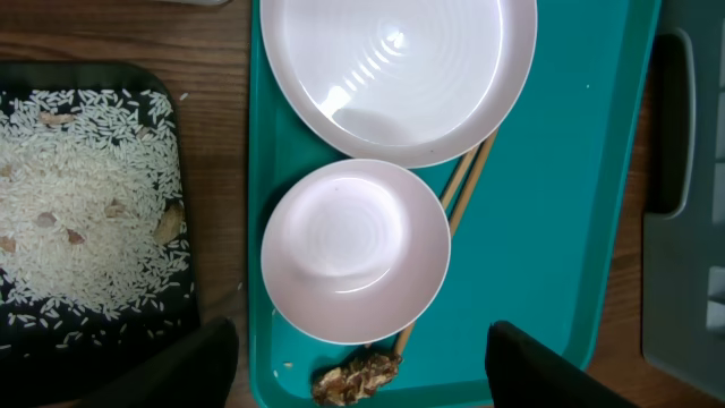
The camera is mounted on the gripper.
Looking at the point at [237, 163] and the point at [484, 383], the camera sits closer to the point at [237, 163].
Relative to the camera, the point at [230, 147] sits at a depth of 24.5 cm.
The point at [105, 186] has a depth from the camera of 22.5 cm.
